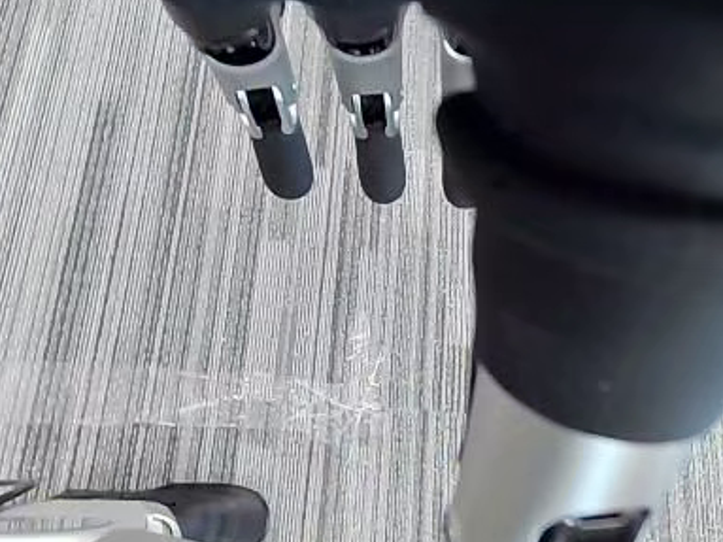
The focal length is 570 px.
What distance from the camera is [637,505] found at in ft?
0.248

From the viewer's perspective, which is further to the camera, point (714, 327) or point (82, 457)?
point (82, 457)

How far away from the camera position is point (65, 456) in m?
0.561

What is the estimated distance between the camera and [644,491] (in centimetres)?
7.4

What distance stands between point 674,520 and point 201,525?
21.38 inches

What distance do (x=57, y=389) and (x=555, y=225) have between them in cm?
60.8

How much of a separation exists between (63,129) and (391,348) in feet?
1.335

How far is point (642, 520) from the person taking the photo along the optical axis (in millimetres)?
79

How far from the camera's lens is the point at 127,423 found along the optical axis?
1.888 feet

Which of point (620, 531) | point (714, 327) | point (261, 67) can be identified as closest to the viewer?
point (714, 327)

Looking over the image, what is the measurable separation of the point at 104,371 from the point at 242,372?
124mm

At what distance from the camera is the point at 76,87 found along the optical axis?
0.662m

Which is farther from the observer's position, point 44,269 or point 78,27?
point 78,27

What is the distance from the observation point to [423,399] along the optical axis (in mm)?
633

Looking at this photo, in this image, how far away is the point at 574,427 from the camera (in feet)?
0.230

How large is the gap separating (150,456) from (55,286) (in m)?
0.187

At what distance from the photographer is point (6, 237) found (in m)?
0.607

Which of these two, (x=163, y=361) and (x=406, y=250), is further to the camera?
(x=406, y=250)

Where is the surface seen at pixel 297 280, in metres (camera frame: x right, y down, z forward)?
(-0.067, 0.011, 0.643)

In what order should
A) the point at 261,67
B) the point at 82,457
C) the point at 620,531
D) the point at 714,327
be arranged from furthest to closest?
1. the point at 82,457
2. the point at 261,67
3. the point at 620,531
4. the point at 714,327

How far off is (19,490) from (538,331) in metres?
0.607

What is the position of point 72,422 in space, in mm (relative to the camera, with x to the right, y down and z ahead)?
(-261, 140, 569)

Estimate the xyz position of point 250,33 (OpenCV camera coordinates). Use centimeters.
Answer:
(-2.0, -4.5, 11.5)
